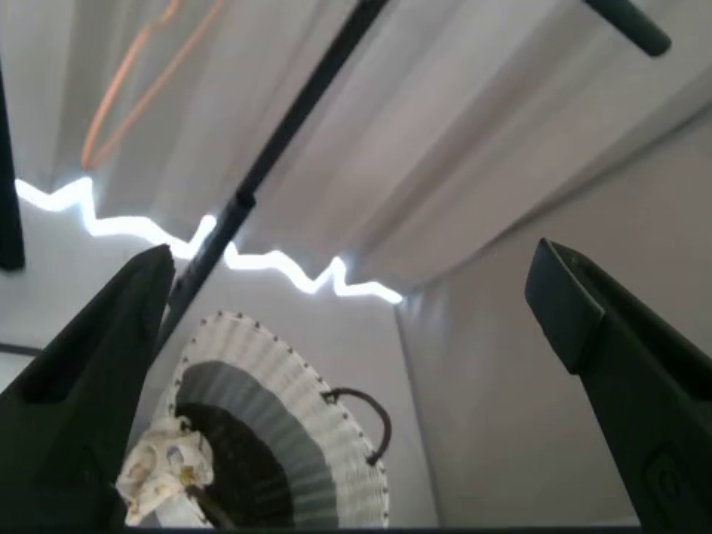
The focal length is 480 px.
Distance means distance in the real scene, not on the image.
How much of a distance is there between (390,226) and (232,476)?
0.78 meters

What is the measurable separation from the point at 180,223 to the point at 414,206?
64.7 cm

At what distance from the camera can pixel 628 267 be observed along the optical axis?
3.941 feet

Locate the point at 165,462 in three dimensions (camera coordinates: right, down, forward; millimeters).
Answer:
(-230, 236, 561)

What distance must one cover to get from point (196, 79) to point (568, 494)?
126.2cm

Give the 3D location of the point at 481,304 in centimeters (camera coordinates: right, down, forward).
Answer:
(37.7, 11.4, 149.4)

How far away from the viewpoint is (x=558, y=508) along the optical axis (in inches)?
45.70

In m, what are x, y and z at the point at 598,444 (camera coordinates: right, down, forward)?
(0.554, 0.406, 1.140)

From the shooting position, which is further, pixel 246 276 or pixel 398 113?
pixel 246 276

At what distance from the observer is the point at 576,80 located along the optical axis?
1.08 m

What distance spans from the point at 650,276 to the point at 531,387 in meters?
0.39

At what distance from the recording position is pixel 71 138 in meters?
1.06

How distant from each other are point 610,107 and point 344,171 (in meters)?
0.62

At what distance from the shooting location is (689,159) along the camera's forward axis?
115.2 cm

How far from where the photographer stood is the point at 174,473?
1.873 ft

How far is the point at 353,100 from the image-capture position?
3.508ft

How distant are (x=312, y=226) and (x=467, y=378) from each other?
0.65 metres

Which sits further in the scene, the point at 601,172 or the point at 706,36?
the point at 601,172

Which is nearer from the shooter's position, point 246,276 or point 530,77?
point 530,77

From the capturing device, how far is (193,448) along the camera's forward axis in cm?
60.5

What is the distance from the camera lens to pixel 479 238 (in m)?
1.47
